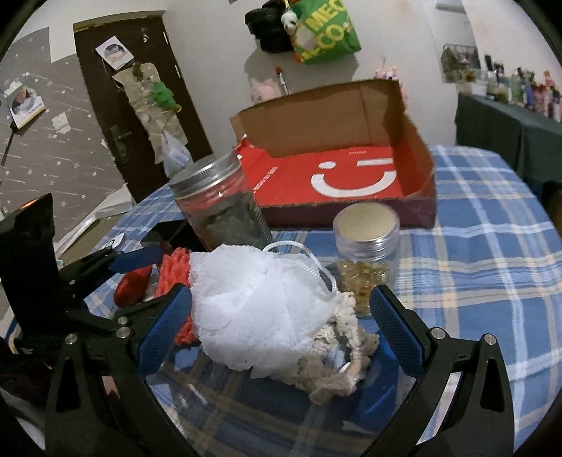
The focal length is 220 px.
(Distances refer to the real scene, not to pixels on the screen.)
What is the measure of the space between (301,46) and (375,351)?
1199 mm

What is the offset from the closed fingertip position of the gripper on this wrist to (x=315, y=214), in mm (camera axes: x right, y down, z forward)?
(37, -47, 96)

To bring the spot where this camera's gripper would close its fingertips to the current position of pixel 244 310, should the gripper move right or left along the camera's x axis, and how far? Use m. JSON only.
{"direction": "left", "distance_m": 0.018}

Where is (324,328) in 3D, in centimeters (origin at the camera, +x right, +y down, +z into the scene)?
(2.9, 6.7, 12.6)

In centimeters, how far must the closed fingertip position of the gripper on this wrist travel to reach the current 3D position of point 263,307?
3.1

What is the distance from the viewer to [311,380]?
0.340ft

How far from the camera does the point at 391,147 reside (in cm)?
36.5

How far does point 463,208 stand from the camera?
0.184m

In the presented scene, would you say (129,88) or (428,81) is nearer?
(428,81)

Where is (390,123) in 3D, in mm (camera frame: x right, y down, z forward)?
(212, -191, 342)

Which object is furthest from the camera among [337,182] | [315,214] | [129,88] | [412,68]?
[129,88]

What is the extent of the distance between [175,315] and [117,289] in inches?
7.40

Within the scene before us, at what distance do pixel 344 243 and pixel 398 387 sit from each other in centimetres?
10.2

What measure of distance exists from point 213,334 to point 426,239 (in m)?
0.198

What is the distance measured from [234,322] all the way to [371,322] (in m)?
0.102

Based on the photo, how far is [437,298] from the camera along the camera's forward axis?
0.127m

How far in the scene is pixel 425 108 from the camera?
0.877 meters

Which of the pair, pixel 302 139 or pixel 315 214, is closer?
pixel 315 214

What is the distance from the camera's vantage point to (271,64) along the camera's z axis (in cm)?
107.6

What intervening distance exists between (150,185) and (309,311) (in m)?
1.421

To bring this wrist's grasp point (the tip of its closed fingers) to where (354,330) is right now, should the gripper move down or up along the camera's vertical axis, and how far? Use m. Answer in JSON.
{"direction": "down", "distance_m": 0.029}

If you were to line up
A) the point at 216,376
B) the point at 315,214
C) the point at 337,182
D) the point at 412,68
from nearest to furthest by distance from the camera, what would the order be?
the point at 216,376 < the point at 315,214 < the point at 337,182 < the point at 412,68

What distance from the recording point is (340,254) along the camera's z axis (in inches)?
4.82

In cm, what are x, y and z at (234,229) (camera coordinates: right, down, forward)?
(-3.2, 0.3, 15.4)

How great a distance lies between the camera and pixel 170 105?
1.199 m

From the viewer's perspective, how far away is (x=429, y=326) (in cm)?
11.4
